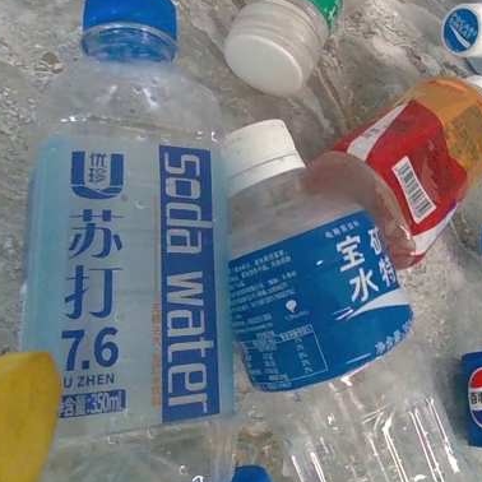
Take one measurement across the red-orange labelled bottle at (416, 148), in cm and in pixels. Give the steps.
Real size: about 5.3 cm
Edge pixels: (378, 113), (466, 194)
Apparent size = sqrt((466 - 378)^2 + (194 - 113)^2) = 120 px
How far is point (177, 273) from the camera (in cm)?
13.7
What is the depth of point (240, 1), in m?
0.249
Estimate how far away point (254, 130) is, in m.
0.178
